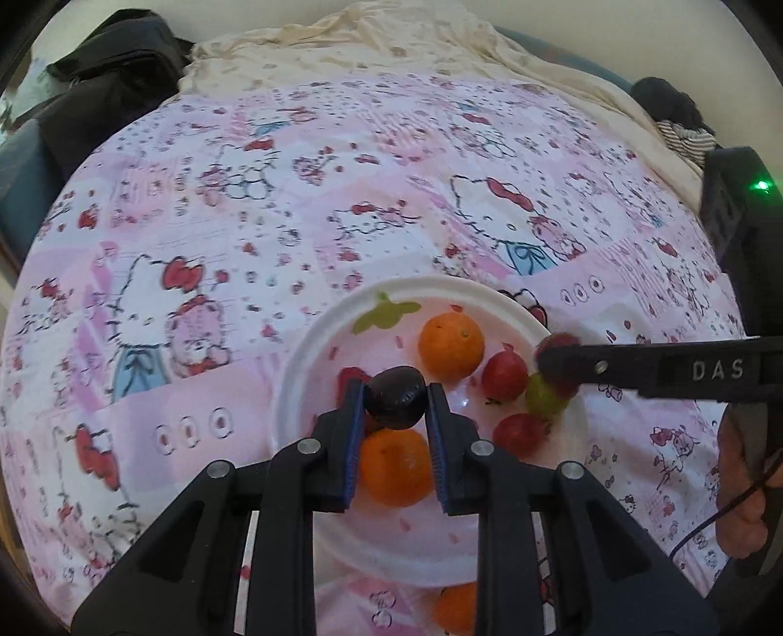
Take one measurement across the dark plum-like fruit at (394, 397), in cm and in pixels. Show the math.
Actual size ≈ 2.5 cm
Edge pixels: (393, 367), (397, 429)
Apparent size = sqrt((397 - 393)^2 + (429 - 367)^2) = 62 px
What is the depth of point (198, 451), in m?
0.14
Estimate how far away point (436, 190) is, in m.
0.28
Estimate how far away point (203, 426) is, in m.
0.14
